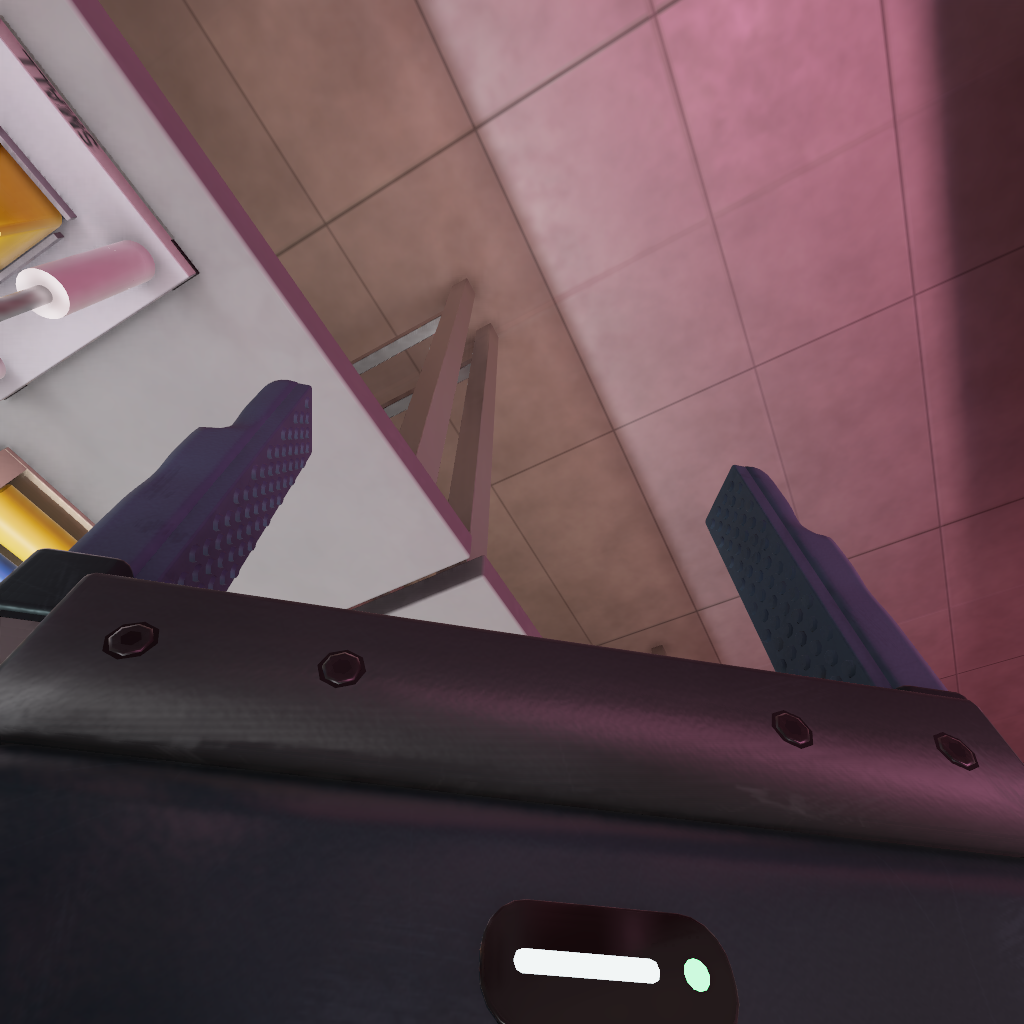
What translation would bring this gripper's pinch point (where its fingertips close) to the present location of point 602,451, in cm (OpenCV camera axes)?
(21.5, -13.1, 120.6)

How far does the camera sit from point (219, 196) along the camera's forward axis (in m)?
0.317

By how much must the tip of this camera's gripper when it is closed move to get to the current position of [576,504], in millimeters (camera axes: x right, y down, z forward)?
(162, -5, 1292)

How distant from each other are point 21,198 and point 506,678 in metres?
0.372

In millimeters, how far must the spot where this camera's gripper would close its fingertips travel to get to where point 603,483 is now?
1278

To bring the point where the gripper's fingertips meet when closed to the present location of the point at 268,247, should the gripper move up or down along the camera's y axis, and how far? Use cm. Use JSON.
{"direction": "up", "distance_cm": 14.8}

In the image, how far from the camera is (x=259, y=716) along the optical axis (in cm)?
5.2

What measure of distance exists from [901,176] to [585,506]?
0.900m

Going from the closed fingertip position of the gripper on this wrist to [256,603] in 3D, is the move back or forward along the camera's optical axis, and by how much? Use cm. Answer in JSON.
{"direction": "back", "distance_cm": 8.9}

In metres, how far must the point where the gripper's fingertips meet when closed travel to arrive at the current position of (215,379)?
0.301

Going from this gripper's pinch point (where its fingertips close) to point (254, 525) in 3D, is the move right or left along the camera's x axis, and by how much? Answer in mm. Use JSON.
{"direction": "left", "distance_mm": 55}

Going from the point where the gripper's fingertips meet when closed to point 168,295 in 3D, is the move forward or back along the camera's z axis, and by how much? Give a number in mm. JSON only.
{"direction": "forward", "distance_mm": 186}

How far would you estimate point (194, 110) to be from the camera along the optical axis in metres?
0.979

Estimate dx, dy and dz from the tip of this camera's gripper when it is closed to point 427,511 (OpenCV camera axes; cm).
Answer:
(-6.7, 1.4, 27.5)

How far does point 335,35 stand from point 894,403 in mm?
1331

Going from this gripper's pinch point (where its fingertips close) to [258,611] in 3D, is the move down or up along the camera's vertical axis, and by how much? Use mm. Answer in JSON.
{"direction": "down", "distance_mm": 26}

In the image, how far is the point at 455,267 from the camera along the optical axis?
44.24 inches

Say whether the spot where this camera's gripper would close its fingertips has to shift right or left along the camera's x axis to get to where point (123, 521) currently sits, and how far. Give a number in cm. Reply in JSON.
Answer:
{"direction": "left", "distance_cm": 6.3}

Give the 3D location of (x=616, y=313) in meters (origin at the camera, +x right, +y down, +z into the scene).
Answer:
(0.218, -0.414, 1.175)

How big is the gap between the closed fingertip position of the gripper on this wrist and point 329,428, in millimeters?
272
